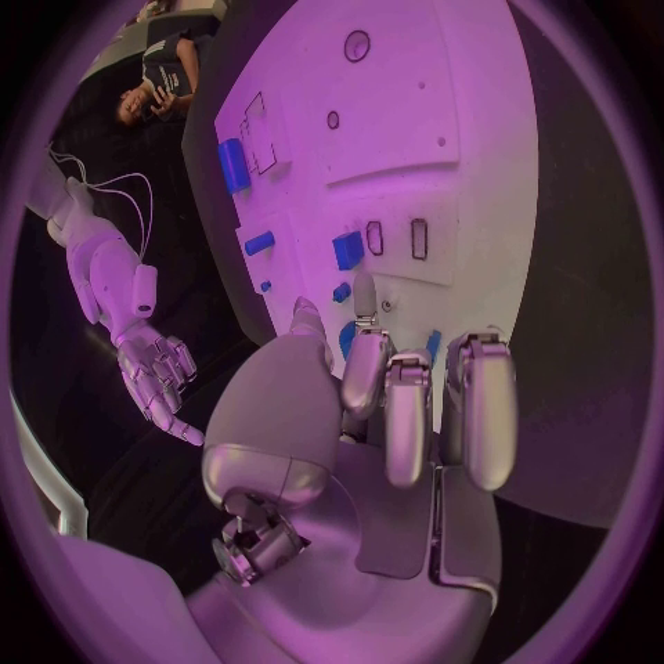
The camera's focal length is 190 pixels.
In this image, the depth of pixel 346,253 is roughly 6 in.
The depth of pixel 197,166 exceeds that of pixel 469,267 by 8 in.
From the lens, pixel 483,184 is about 3 in away.
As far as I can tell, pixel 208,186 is 13 in from the camera.
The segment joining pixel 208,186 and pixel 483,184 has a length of 20 in.
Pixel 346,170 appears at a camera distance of 5 in.
